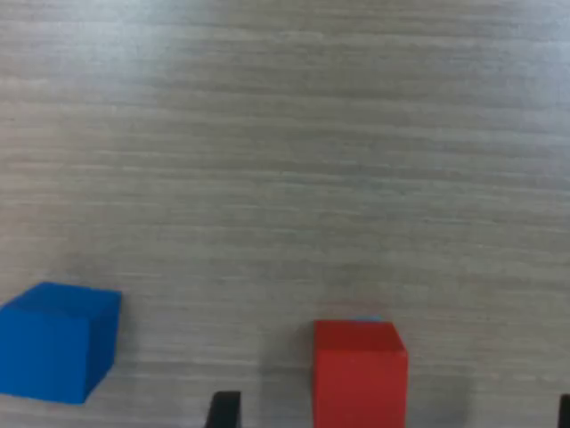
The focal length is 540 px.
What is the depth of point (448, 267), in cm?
17.2
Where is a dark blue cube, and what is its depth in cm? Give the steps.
Pixel: (58, 327)
Opposite edges: (49, 401), (63, 285)
Size in pixels = sqrt((63 - 49)**2 + (401 - 285)**2) = 117 px
Real size ~ 3.5 cm
Depth = focal length * real size / size in pixels = 540 * 3.5 / 117 = 16.2 cm
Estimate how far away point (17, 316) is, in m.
0.15
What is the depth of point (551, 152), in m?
0.17
